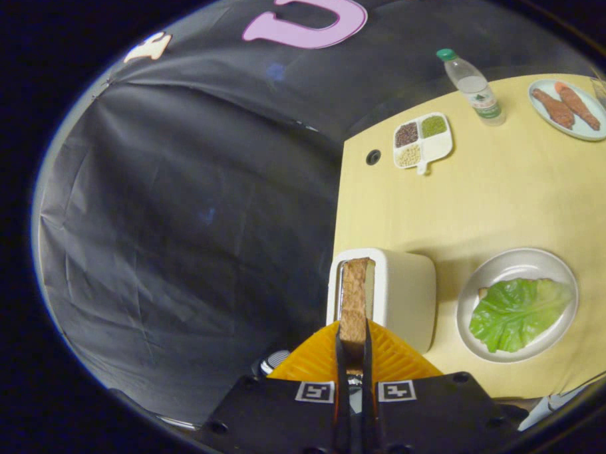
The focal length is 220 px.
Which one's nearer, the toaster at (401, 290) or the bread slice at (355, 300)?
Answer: Going with the bread slice.
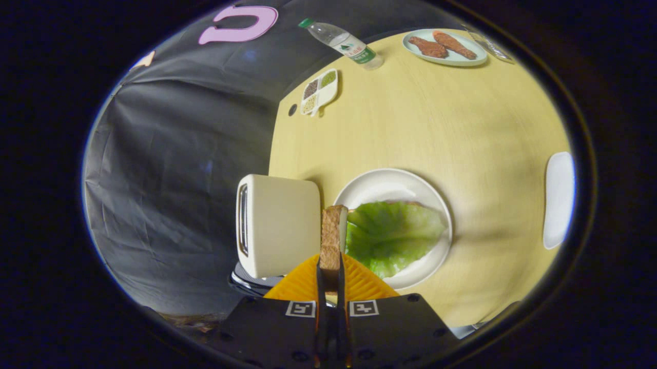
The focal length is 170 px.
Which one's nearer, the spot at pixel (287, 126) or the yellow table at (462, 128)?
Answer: Going with the yellow table at (462, 128).
